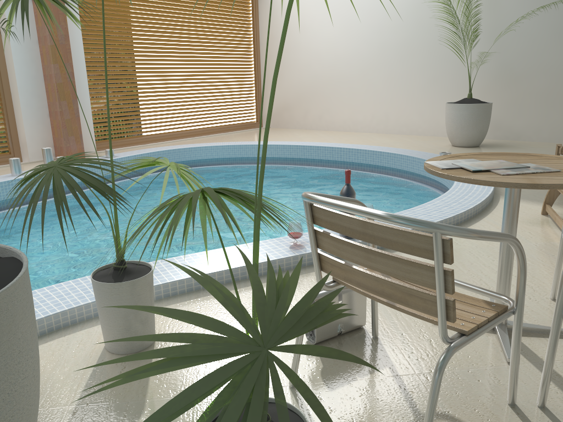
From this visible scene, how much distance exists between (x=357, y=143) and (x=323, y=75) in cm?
239

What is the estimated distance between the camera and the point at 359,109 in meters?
9.45

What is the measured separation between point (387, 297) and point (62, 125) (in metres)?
6.57

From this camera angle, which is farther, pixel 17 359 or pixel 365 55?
pixel 365 55

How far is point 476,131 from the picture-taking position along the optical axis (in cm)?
712

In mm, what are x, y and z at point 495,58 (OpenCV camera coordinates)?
(3410, -2429, 7763)

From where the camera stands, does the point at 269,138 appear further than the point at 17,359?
Yes

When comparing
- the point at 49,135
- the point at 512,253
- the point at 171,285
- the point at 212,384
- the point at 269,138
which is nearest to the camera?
the point at 212,384

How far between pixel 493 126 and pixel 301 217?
15.8 ft

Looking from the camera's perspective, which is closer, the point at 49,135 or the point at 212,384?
the point at 212,384

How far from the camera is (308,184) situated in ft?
20.5

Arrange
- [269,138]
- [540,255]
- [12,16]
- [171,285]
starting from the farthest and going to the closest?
1. [269,138]
2. [540,255]
3. [171,285]
4. [12,16]

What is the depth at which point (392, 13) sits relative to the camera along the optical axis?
8628mm

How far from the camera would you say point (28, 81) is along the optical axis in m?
6.72

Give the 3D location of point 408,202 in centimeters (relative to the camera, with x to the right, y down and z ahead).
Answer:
(137, -9, 527)

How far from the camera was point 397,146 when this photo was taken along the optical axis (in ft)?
24.7

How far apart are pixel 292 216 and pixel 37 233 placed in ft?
7.92

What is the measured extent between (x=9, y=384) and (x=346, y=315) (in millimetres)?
808

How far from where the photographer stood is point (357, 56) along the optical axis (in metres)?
9.23

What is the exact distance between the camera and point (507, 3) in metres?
7.49

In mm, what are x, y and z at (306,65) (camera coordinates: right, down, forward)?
(512, -2986, 9972)

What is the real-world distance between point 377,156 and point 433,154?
770mm

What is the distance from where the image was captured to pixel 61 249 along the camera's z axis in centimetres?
407
